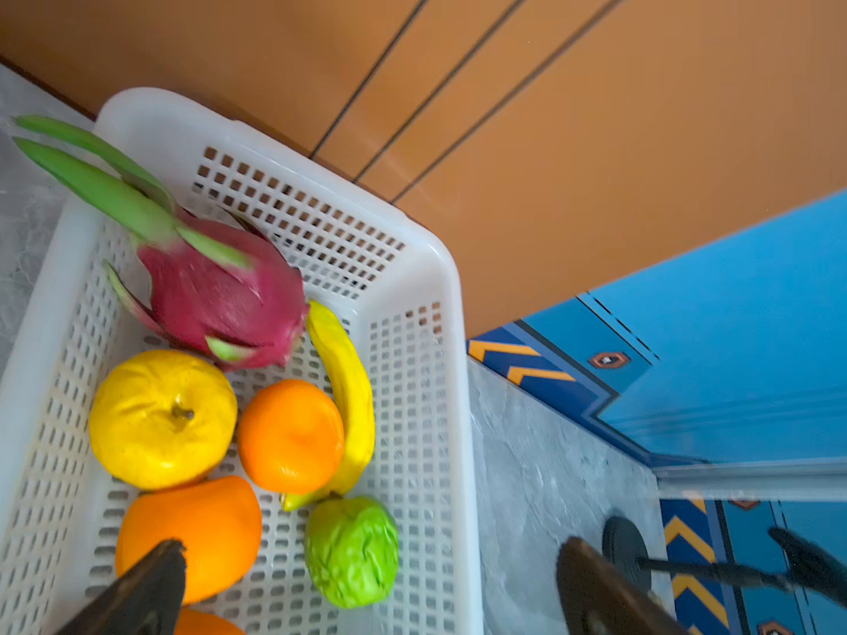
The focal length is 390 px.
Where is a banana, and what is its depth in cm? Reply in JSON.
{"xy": [342, 362], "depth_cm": 32.5}
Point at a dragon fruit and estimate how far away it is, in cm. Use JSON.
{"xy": [230, 306], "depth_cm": 22.9}
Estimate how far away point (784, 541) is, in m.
0.457
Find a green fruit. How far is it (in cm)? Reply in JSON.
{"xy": [353, 530], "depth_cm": 25.7}
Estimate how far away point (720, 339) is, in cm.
41.0
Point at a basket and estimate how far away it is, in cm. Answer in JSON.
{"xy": [26, 559], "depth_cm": 17.0}
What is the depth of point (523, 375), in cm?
54.9
